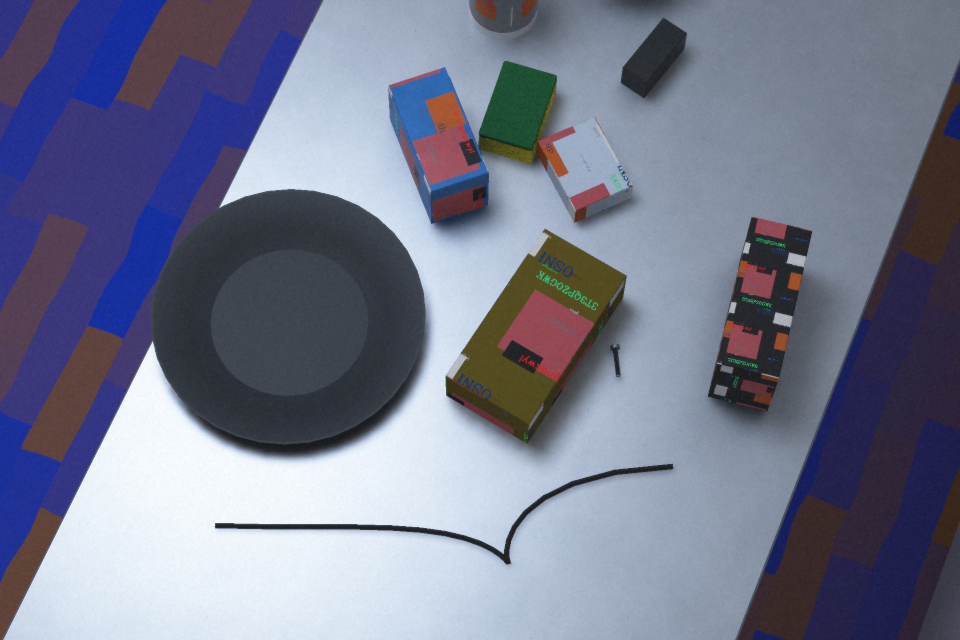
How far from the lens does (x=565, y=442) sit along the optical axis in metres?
2.321

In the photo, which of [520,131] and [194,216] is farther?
[194,216]

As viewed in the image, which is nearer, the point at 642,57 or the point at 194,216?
the point at 642,57

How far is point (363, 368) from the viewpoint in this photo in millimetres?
2338

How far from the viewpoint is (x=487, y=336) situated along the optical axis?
2.298m

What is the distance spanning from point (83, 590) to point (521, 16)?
28.05 inches

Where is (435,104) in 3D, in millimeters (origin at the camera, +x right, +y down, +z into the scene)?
(-43, -209, 2366)

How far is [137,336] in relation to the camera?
308.8cm

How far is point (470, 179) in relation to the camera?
2.339 m

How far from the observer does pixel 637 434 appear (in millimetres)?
2324

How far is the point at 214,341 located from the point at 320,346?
10.2 cm

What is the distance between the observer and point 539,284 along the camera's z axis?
7.607ft

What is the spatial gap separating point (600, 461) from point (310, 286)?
1.084 feet

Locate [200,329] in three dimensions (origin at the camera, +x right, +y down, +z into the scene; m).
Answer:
(-0.269, 0.009, 2.352)

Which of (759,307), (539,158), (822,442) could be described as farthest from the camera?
(822,442)

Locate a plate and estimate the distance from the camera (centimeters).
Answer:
[288,316], 236.1 centimeters

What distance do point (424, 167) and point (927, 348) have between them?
3.249 ft

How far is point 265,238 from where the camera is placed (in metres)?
2.387
